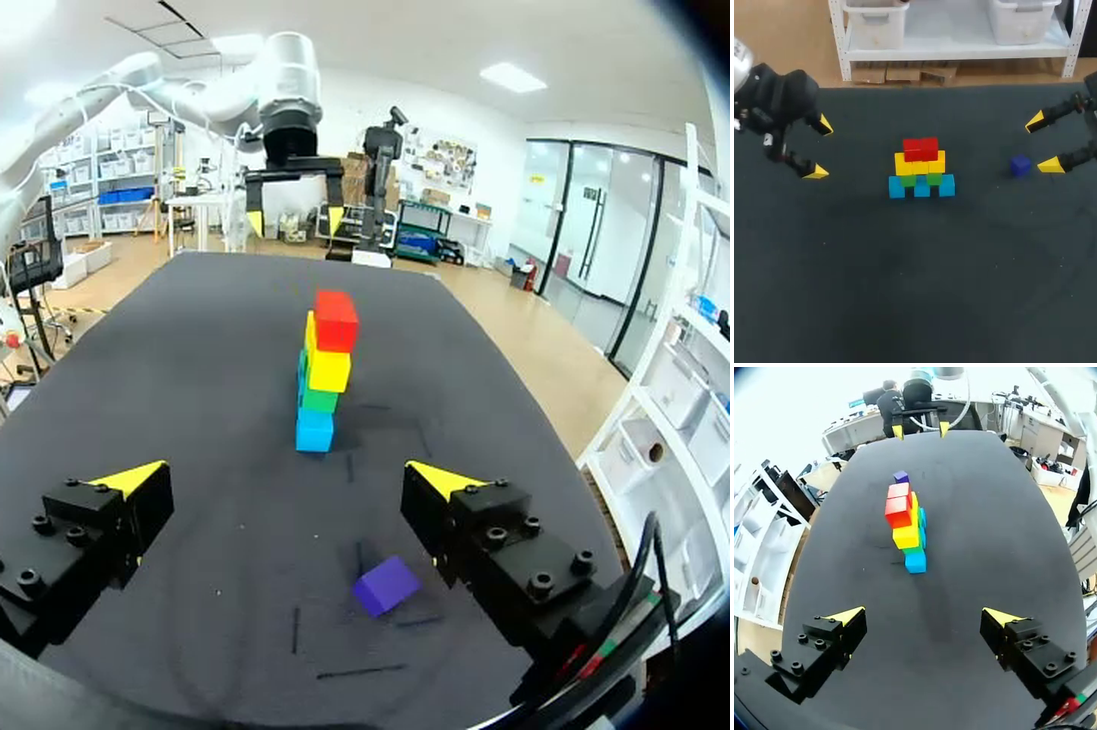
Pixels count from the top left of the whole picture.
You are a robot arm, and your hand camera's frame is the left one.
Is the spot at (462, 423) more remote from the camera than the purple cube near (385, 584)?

Yes

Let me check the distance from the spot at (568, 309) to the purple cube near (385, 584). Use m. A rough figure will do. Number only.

4.7

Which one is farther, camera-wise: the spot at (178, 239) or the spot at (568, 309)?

spot at (568, 309)

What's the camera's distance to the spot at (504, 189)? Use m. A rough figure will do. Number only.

4.3

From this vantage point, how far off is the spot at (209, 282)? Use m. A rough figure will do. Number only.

0.6

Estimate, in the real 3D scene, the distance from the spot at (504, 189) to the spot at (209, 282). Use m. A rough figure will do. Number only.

5.3

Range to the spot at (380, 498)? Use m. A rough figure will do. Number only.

0.3

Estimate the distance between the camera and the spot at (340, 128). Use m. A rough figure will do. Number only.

3.5

